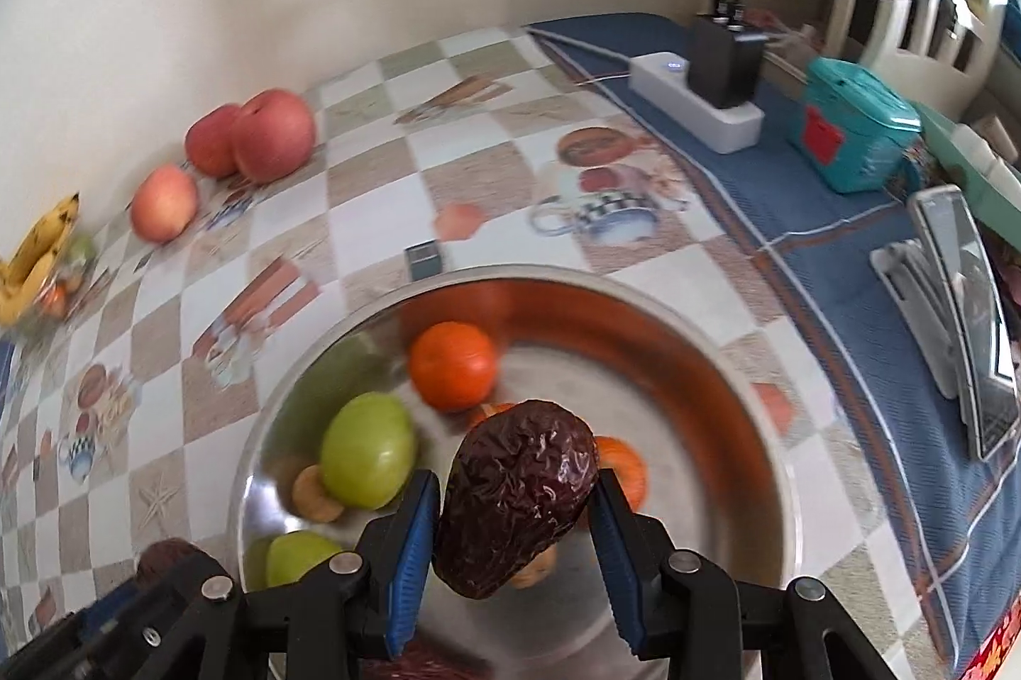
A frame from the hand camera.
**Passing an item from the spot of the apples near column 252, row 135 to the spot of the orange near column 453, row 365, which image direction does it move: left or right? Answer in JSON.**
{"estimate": "right"}

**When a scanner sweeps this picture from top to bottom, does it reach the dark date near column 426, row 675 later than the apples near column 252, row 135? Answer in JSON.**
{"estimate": "yes"}

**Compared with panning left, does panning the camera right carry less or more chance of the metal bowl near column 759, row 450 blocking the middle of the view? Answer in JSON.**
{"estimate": "more"}

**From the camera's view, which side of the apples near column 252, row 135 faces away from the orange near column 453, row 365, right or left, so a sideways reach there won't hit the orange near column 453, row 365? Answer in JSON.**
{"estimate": "left"}

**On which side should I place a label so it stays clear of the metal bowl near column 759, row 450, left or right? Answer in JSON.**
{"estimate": "left"}

